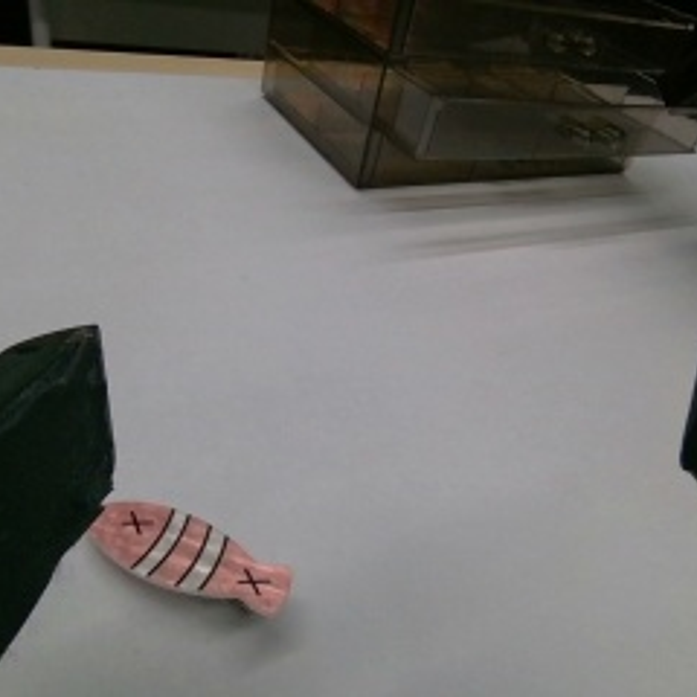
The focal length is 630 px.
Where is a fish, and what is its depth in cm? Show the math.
Pixel: (193, 550)
Edges: (178, 591), (206, 521)
Span in pixels = √((206 - 178)² + (591 - 521)²) = 75 px
Actual span ≈ 1.9 cm
Distance = focal length × actual span / span in pixels = 630 × 1.9 / 75 = 16.0 cm
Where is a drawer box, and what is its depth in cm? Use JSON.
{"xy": [469, 88], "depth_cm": 33.8}
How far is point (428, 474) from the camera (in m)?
0.20
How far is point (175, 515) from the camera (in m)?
0.16
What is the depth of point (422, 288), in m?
0.28
